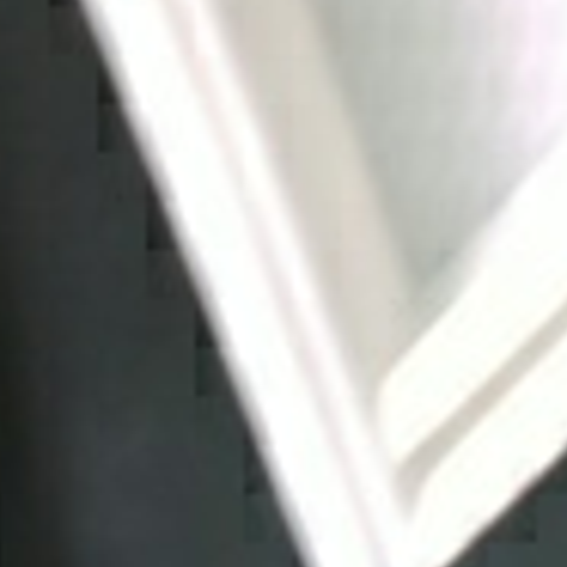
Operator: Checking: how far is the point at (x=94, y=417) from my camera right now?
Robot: 0.189 metres.
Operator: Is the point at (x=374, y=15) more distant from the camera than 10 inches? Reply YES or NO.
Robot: NO.
